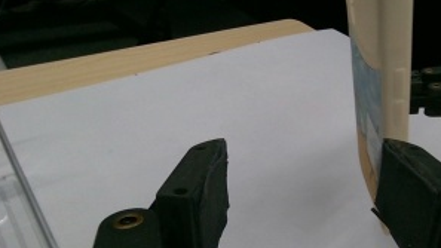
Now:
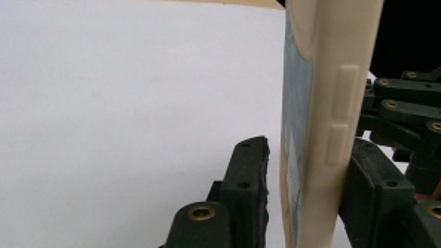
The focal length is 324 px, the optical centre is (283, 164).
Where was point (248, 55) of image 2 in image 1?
[290, 85]
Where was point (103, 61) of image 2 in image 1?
[179, 122]
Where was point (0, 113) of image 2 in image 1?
[124, 183]
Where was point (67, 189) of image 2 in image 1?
hidden
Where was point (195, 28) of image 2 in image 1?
[240, 73]
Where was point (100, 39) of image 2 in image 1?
[172, 104]
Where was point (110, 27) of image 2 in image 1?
[177, 91]
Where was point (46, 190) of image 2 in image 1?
hidden
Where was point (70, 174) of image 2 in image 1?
hidden
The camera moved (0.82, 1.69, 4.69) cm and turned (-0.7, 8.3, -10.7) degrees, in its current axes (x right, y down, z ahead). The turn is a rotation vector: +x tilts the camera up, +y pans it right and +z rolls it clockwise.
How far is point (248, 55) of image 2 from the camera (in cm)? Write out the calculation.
Same point in image 1: (290, 85)
Lens distortion: small
Corrected for the turn = (290, 85) rotated by (0.7, -8.3, 10.7) degrees = (258, 79)
Parallax in y = 79 − 55 = 24 px
Pixels from centre = 79 − 164 = -85 px
Depth = (focal length × move down − pixels from centre × move ahead) / parallax = (324 × 1.69 − (-85) × 4.69) / 24 = (547.56 − (-398.65)) / 24 = 946.21 / 24 = 39.4 cm
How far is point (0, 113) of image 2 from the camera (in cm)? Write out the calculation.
Same point in image 1: (124, 183)
Lens distortion: small
Corrected for the turn = (124, 183) rotated by (0.7, -8.3, 10.7) degrees = (61, 143)
Parallax in x = 61 − 0 = 61 px
Pixels from centre = 61 − 283 = -222 px
Depth = (focal length × move right − pixels from centre × move ahead) / parallax = (324 × 0.82 − (-222) × 4.69) / 61 = (265.68 − (-1041.18)) / 61 = 1306.86 / 61 = 21.4 cm
